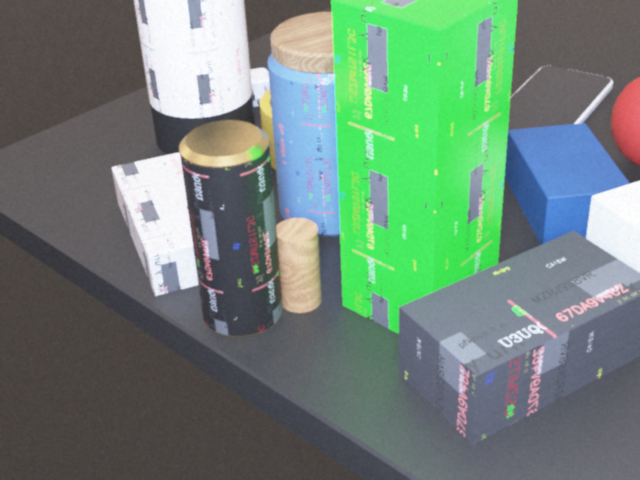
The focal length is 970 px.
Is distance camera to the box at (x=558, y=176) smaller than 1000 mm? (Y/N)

Y.

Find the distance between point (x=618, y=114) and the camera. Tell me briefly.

The scene depth at point (x=618, y=114) is 756 mm.

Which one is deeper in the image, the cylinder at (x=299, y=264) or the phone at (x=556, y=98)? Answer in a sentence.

Comparing how far the phone at (x=556, y=98) and the cylinder at (x=299, y=264) are from the camera, the farther is the phone.

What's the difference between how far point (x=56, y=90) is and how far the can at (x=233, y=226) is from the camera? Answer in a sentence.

Point (x=56, y=90) sits deeper in the scene than the can at (x=233, y=226), by 2584 mm.

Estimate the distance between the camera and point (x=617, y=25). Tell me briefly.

The camera sees point (x=617, y=25) at a depth of 1023 mm.

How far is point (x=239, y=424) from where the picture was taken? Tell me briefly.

The z-distance from the camera to point (x=239, y=424) is 1873 mm.

